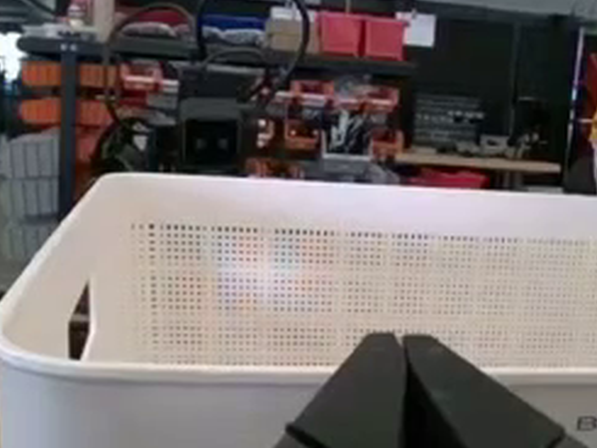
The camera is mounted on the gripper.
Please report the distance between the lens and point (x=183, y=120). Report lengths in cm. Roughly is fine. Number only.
62
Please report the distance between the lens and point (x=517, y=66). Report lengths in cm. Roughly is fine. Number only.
431
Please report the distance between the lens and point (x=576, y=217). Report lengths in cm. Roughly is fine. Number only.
44
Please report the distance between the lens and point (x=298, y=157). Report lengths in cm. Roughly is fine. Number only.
229
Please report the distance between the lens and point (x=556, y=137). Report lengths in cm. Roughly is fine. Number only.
425
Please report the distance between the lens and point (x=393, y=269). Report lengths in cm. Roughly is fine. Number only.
43
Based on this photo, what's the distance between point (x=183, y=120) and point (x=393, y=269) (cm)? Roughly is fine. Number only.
26
